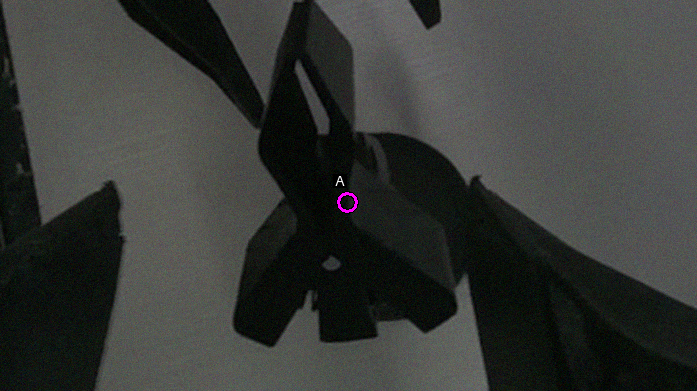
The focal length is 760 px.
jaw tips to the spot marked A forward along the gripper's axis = 0.5 centimetres
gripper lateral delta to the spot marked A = 1.1 centimetres to the right
